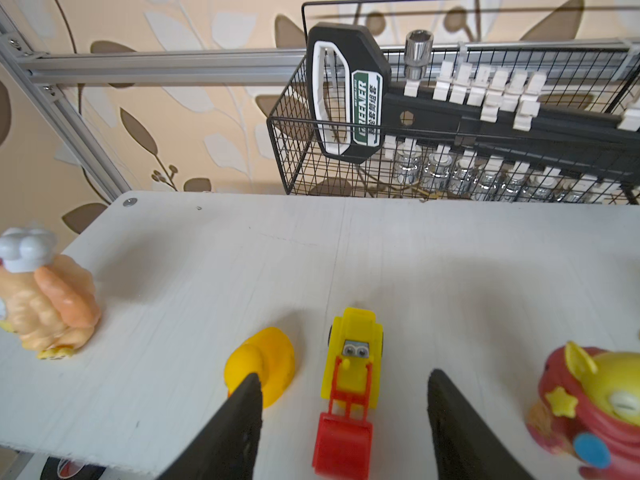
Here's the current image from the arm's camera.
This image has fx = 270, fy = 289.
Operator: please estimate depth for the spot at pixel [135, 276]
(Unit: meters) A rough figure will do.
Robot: 0.22 meters
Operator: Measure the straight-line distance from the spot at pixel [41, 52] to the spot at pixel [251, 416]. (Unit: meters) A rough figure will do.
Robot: 0.67 meters
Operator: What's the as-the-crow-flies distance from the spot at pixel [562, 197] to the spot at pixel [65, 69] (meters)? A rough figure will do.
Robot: 0.70 meters
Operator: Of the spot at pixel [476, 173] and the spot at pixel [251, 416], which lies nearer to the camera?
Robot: the spot at pixel [251, 416]
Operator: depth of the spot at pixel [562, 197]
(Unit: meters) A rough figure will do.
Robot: 0.23 meters
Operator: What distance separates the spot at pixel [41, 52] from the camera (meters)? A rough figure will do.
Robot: 0.47 meters
